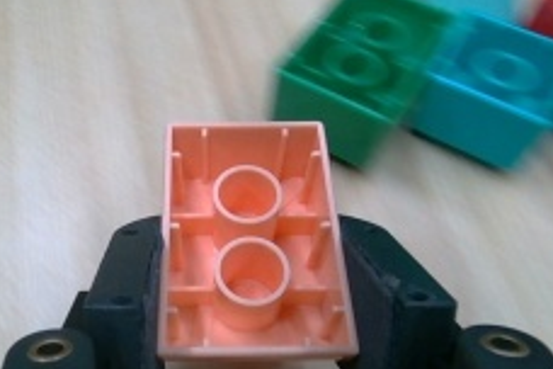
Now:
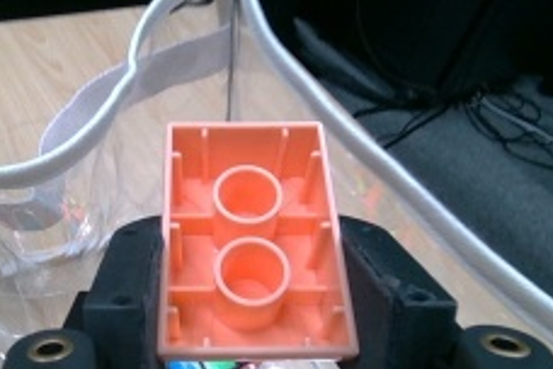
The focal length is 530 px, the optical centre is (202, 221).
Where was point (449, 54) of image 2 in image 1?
out of view
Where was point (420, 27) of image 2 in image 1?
out of view
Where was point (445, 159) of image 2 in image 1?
out of view
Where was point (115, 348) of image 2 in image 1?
on the gripper
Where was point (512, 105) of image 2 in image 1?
out of view
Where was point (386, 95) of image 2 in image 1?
out of view
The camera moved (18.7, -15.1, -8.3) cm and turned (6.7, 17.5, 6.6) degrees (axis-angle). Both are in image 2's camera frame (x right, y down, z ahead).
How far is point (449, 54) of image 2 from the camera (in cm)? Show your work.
Same point in image 1: out of view, so can't triangulate
Estimated depth ≈ 142.4 cm
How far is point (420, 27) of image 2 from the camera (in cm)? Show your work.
Same point in image 1: out of view, so can't triangulate
Estimated depth ≈ 140.9 cm
